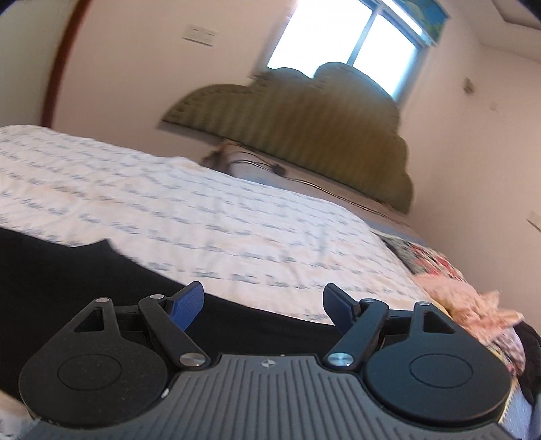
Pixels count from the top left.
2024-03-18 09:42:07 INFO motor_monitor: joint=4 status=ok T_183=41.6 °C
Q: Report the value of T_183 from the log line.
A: The value of T_183 is 41.6 °C.
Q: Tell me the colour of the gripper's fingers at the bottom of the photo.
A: The gripper's fingers are black.
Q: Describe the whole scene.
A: A bedroom is seen from a gripper whose two fingers reach in from the bottom edge. A bed with a pale, patterned sheet and a curved headboard fills the middle, with dark fabric lying across its near side. Daylight comes through a window above, and the wall on the right has a floral pattern.
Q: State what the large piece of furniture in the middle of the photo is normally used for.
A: Sleeping and resting
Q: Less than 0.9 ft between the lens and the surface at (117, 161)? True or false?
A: False.
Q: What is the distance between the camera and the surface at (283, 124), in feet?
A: Approx. 4.5 ft.
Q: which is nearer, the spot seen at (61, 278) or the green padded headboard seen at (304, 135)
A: The spot seen at (61, 278).
